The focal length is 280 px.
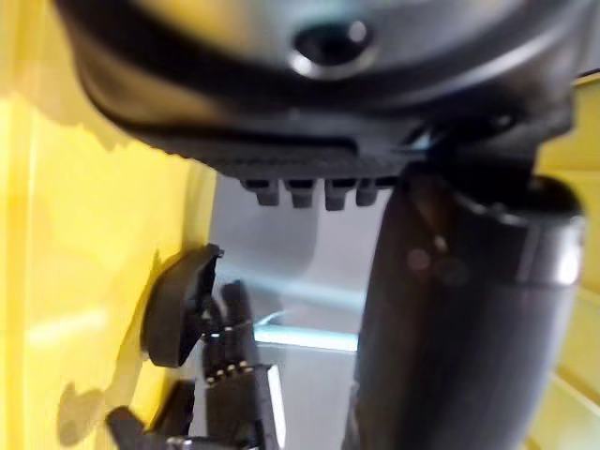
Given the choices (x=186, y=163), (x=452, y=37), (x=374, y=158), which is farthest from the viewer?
(x=186, y=163)

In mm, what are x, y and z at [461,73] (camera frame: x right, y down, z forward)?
(21, -23, 40)

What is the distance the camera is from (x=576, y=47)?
38 mm

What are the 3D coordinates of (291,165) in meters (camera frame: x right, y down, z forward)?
(-0.005, -0.018, 0.069)

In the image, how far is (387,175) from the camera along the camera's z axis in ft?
0.25

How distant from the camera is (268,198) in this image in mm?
114

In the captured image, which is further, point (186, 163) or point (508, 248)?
point (186, 163)

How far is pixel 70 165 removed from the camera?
16.8 centimetres

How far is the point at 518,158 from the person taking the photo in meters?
0.05

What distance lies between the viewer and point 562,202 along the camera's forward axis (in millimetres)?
45

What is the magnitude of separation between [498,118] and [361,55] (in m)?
0.03

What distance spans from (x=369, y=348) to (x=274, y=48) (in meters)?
0.06

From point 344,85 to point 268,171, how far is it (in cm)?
3.9

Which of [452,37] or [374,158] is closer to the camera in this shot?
[452,37]

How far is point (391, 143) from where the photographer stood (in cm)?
5.2

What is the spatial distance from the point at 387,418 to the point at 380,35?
71 mm

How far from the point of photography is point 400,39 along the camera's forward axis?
0.04 metres

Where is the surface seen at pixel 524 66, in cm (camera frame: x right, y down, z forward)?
(3.0, -2.4, 3.9)

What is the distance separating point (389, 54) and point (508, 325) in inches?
1.73

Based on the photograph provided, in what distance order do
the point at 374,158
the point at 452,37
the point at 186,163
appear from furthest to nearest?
the point at 186,163 → the point at 374,158 → the point at 452,37

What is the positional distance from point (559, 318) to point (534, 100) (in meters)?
0.03

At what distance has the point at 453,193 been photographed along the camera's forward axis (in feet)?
0.15

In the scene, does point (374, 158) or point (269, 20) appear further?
point (374, 158)
